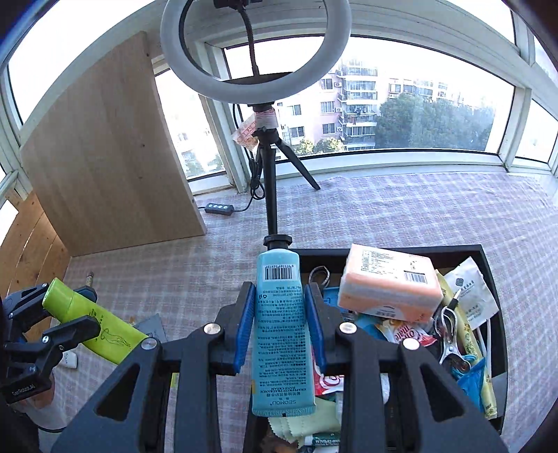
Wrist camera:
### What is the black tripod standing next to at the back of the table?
The tripod is standing next to the windows.

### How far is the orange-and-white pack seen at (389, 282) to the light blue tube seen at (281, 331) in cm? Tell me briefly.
That's roughly 14.0cm.

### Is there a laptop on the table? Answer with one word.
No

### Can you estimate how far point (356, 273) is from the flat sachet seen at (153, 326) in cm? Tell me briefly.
33.2cm or so.

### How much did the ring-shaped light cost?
I can't tell what the ring-shaped light cost from the photo.

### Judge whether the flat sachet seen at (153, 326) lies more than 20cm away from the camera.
yep

